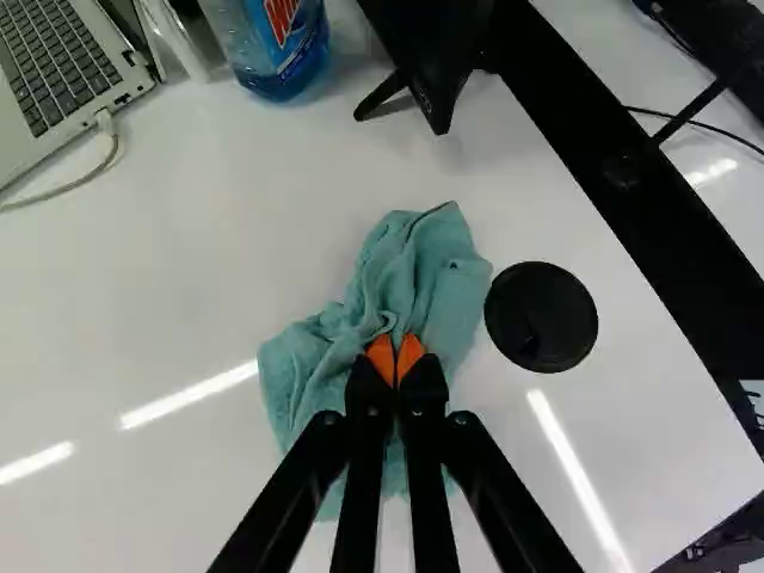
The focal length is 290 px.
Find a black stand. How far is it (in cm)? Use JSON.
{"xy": [436, 47], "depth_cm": 17.6}
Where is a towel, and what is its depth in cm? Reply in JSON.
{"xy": [424, 273], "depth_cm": 22.0}
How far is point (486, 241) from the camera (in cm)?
24.7
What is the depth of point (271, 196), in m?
0.26
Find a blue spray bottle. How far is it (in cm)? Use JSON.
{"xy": [271, 42], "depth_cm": 23.2}
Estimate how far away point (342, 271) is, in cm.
24.1
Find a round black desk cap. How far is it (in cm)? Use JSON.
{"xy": [540, 318], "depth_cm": 22.8}
